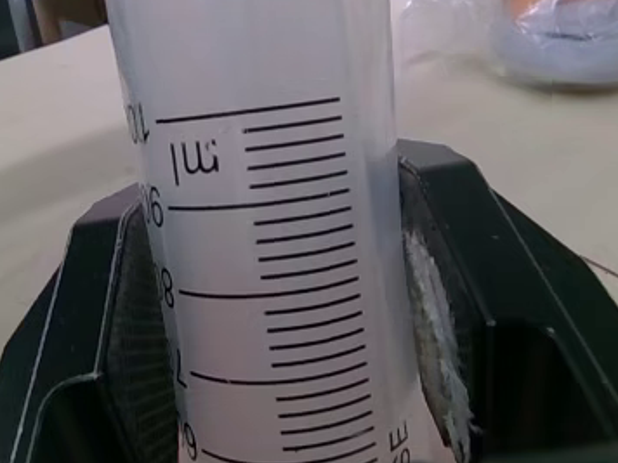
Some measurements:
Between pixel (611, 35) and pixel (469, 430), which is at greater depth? pixel (611, 35)
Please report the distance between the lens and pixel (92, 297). 2.7 in
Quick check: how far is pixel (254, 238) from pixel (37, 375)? 1.0 in
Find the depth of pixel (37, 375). 2.4 in
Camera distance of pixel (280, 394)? 3.2 in
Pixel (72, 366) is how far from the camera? 2.4 in
